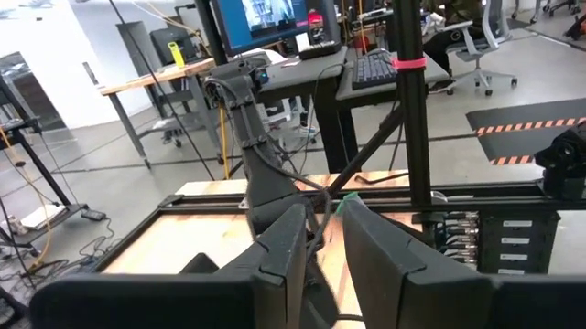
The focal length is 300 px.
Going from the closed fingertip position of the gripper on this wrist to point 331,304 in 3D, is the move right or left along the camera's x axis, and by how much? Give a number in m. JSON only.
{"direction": "right", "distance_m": 0.031}

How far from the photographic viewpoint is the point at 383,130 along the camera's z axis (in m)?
0.572

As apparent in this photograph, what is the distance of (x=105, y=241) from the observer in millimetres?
2259

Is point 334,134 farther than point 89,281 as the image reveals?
Yes

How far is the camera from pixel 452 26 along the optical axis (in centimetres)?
326.8

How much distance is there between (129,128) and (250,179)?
3.599m

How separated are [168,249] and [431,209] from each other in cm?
61.8

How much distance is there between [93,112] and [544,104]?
6.352m

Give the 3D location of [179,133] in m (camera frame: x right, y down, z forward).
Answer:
(-1.556, -0.451, 3.985)

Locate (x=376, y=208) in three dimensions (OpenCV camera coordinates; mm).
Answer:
(179, 92, 652)

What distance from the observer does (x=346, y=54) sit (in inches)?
49.66

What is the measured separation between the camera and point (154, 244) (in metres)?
0.758

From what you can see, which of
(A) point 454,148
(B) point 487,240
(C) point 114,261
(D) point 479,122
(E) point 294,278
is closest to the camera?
(E) point 294,278

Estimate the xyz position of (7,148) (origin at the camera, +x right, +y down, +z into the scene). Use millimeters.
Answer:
(-2195, -144, 2239)

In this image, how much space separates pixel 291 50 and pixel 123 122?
9.091 ft

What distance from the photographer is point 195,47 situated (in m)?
3.445

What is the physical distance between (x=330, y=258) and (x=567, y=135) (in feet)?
1.497

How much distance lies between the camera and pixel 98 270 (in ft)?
2.301

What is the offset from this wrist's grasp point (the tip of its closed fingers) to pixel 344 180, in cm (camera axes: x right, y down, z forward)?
(9.8, 1.0, 53.9)

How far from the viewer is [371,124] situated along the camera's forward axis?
303.1cm

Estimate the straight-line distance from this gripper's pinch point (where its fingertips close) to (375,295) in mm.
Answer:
39

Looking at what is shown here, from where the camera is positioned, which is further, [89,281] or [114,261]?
[114,261]

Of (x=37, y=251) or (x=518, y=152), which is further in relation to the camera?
(x=37, y=251)

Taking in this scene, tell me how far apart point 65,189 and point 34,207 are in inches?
21.45

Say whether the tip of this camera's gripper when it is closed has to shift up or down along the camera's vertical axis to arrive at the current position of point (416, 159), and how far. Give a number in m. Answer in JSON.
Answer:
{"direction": "up", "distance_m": 0.034}

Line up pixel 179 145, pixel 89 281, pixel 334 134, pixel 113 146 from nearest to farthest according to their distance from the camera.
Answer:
1. pixel 89 281
2. pixel 334 134
3. pixel 179 145
4. pixel 113 146

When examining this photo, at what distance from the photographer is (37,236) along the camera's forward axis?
2343 millimetres
